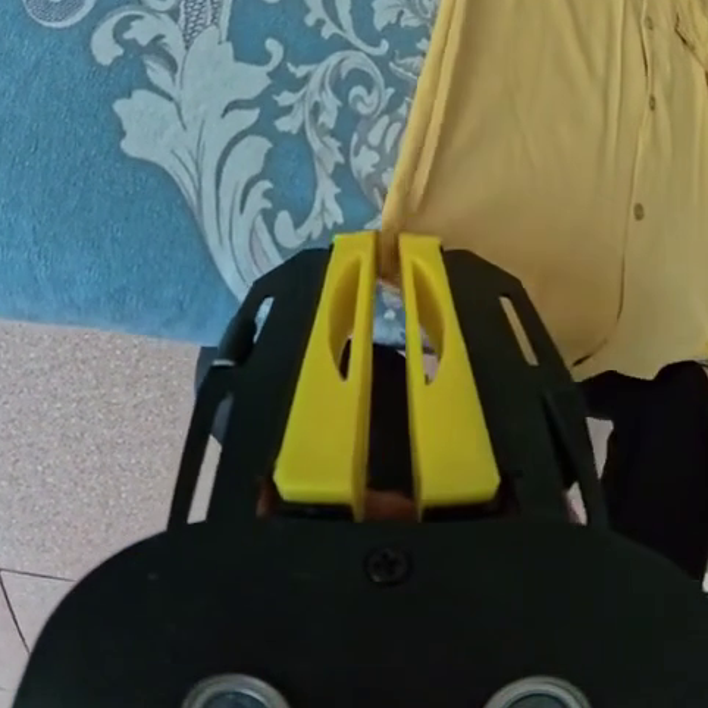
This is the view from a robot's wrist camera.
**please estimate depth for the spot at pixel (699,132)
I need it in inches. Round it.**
13 in

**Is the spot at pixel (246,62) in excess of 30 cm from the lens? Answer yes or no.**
no

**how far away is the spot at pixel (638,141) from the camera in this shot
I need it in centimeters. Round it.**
28 cm

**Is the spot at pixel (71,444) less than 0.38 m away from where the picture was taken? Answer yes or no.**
no

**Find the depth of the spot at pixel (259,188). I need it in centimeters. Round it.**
16 cm

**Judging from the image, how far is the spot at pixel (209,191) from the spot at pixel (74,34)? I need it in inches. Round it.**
3 in

